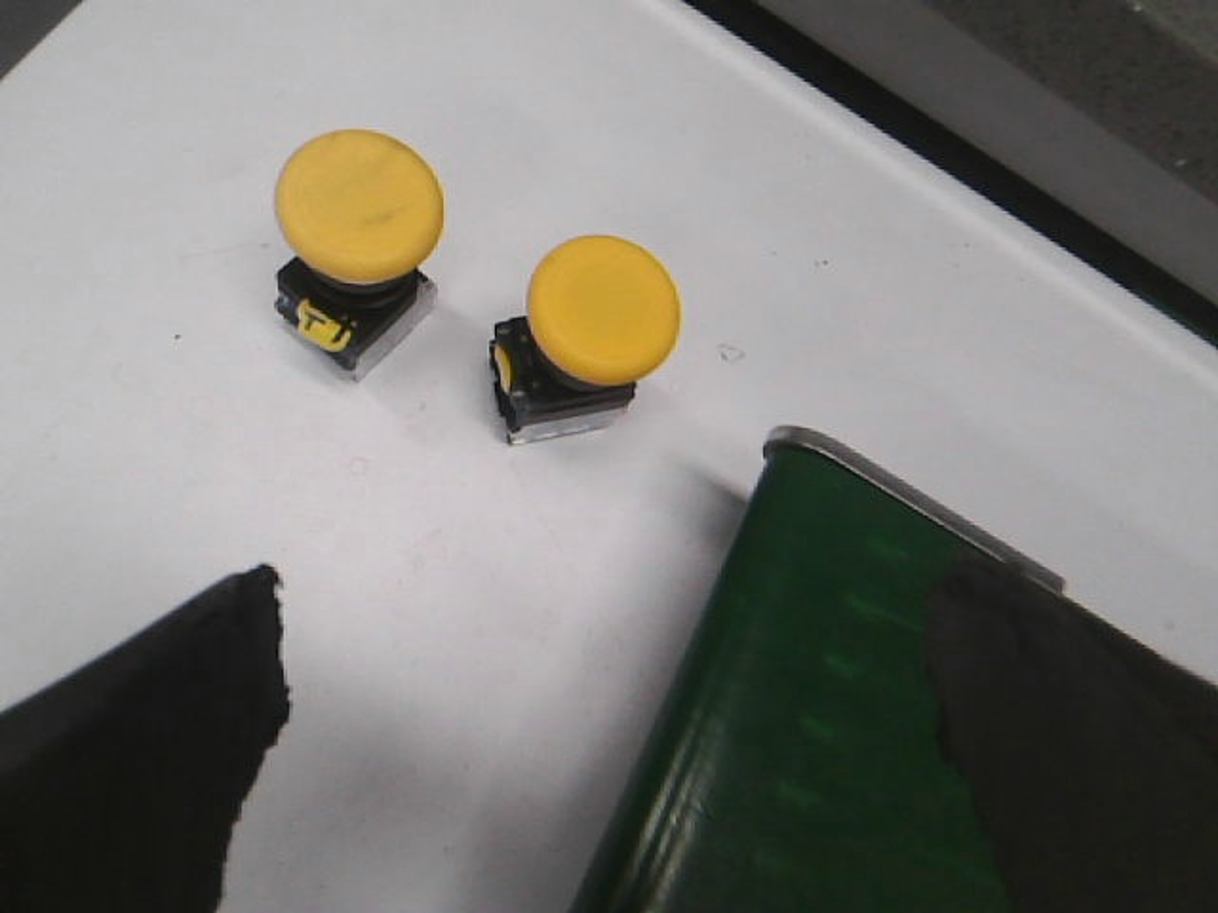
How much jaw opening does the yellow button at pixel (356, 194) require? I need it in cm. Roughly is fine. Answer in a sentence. I'd say 4 cm.
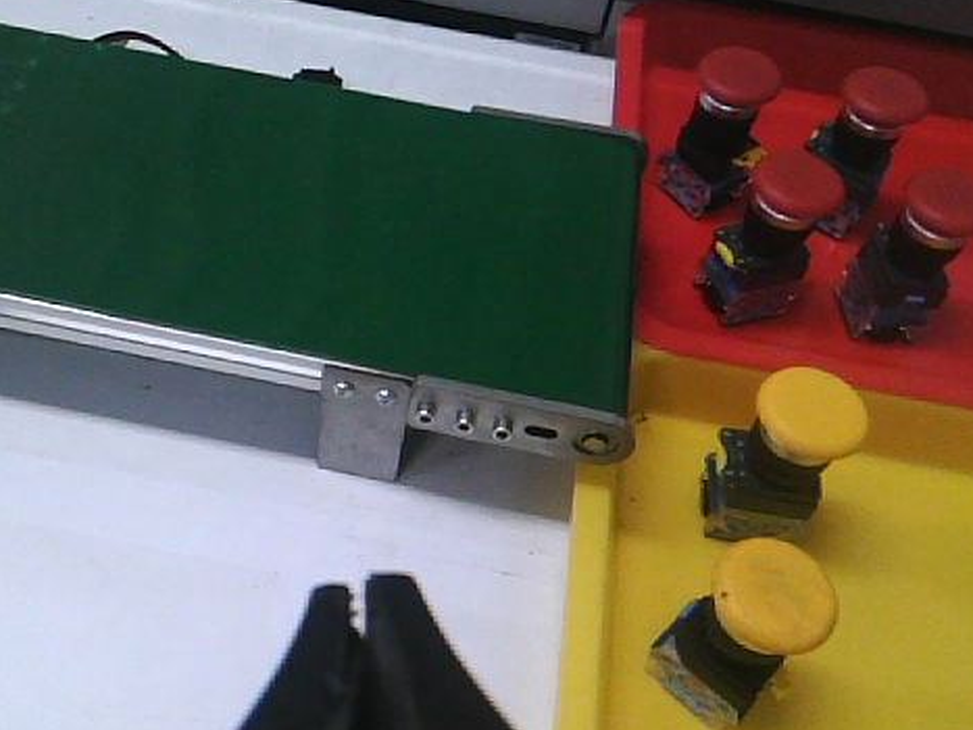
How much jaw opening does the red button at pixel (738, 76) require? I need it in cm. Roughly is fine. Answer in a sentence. I'd say 4 cm.
